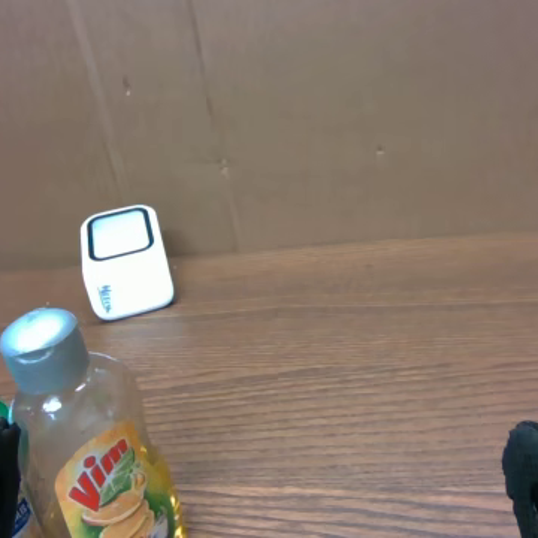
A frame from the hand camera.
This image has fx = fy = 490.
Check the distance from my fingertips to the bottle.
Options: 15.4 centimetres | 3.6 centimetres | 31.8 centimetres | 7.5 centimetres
15.4 centimetres

